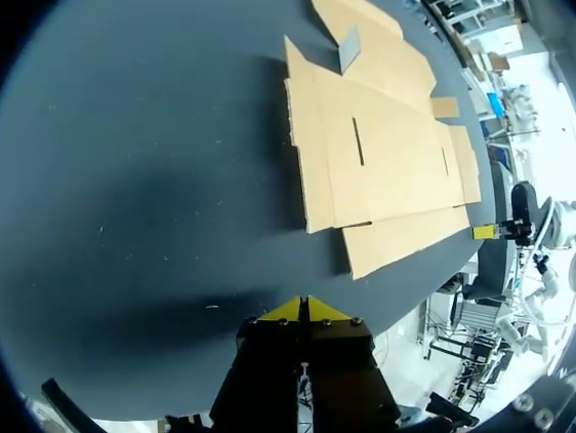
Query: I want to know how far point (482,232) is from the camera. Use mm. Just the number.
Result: 257
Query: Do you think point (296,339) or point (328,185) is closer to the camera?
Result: point (296,339)
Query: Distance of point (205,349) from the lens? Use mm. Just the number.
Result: 107
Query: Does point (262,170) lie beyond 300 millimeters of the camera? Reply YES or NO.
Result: NO
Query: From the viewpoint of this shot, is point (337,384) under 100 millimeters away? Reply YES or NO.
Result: YES
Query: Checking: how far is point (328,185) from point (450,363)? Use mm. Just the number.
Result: 3803
